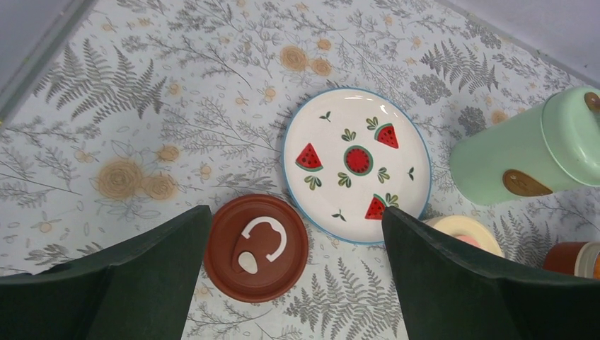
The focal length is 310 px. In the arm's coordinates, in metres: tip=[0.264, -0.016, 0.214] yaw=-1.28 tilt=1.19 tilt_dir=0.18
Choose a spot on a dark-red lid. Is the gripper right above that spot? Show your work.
Dark-red lid: at (259, 229)
Going straight down, the gripper lands at: (252, 241)
Gap right in the picture: about 0.006 m
Gap up in the picture: about 0.013 m
Picture right, in the arm's axes = (cos(yaw), sin(yaw)) = (cos(-1.28), sin(-1.28)) = (0.287, -0.958)
Picture up, in the arm's axes = (-sin(yaw), cos(yaw)) = (0.958, 0.287)
Move = gap right * picture right + gap up * picture up = 0.006 * (0.287, -0.958) + 0.013 * (0.958, 0.287) = (0.014, -0.002) m
Target = tip + move = (0.264, -0.016) + (0.014, -0.002) = (0.278, -0.018) m
Length of the move = sqrt(0.014^2 + (-0.002)^2) = 0.014 m
Lined up (within 0.02 m)? 0.014 < 0.02, so yes
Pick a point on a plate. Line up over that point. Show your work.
Plate: at (356, 169)
Going straight down, the gripper lands at: (252, 241)
Gap right in the picture: about 0.129 m
Gap up in the picture: about 0.094 m
Picture right, in the arm's axes = (cos(yaw), sin(yaw)) = (cos(-1.28), sin(-1.28)) = (0.287, -0.958)
Picture up, in the arm's axes = (-sin(yaw), cos(yaw)) = (0.958, 0.287)
Move = gap right * picture right + gap up * picture up = 0.129 * (0.287, -0.958) + 0.094 * (0.958, 0.287) = (0.127, -0.097) m
Target = tip + move = (0.264, -0.016) + (0.127, -0.097) = (0.391, -0.113) m
Length of the move = sqrt(0.127^2 + (-0.097)^2) = 0.160 m
Already lined up (within 0.02 m)? 0.160 >= 0.02, so no
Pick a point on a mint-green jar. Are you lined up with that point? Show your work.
Mint-green jar: at (532, 157)
Going straight down, the gripper lands at: (252, 241)
Gap right in the picture: about 0.290 m
Gap up in the picture: about 0.089 m
Picture right, in the arm's axes = (cos(yaw), sin(yaw)) = (cos(-1.28), sin(-1.28)) = (0.287, -0.958)
Picture up, in the arm's axes = (-sin(yaw), cos(yaw)) = (0.958, 0.287)
Move = gap right * picture right + gap up * picture up = 0.290 * (0.287, -0.958) + 0.089 * (0.958, 0.287) = (0.168, -0.252) m
Target = tip + move = (0.264, -0.016) + (0.168, -0.252) = (0.432, -0.268) m
Length of the move = sqrt(0.168^2 + (-0.252)^2) = 0.303 m
Lined up (within 0.02 m)? 0.303 >= 0.02, so no
